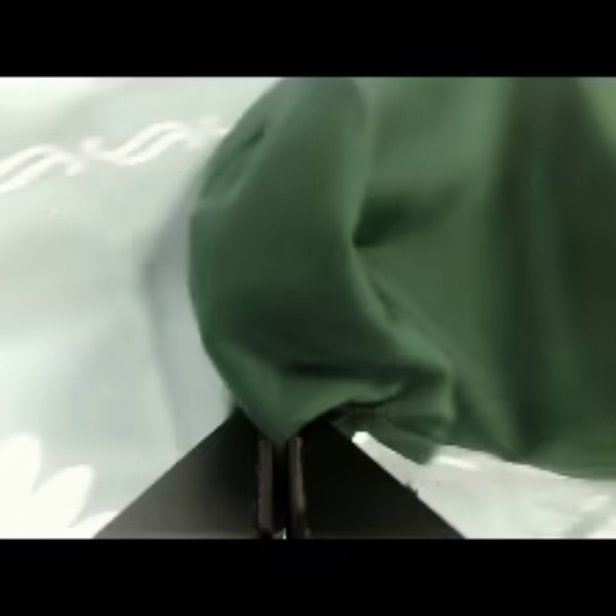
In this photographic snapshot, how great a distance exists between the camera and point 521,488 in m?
0.311

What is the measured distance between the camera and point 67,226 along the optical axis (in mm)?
169

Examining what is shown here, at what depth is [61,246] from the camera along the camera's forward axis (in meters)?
0.169

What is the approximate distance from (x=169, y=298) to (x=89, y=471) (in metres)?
0.054

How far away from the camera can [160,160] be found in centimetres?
17.8

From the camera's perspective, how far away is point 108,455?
0.188 m

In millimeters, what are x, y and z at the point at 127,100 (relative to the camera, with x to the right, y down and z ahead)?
(-41, -56, 170)

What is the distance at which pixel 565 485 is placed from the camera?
332 millimetres

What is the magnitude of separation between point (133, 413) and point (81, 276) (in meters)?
0.043

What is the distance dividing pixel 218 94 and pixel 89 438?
10.2cm

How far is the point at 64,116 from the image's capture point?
0.532ft

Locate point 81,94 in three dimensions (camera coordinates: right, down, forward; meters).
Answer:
(-0.051, -0.055, 0.163)

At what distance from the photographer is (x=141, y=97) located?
172 mm

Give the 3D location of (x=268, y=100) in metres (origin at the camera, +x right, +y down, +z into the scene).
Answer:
(-0.005, -0.063, 0.189)

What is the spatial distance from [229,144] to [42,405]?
0.088 m

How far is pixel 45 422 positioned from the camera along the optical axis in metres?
0.177

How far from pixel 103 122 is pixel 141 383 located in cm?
7.2

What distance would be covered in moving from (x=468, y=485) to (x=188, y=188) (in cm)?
18.4
